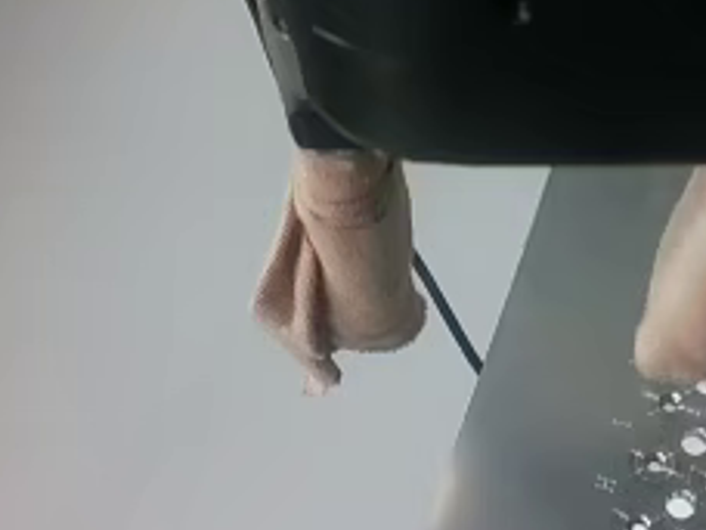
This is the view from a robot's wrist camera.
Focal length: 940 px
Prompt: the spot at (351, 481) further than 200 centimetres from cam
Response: no

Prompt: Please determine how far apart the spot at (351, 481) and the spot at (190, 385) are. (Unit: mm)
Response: about 228 millimetres

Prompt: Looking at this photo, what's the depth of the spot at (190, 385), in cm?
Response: about 112.2 centimetres

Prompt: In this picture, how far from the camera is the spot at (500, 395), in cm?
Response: about 30.5 centimetres

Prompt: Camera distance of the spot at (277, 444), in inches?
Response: about 41.9 inches

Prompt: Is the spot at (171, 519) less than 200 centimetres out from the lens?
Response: yes

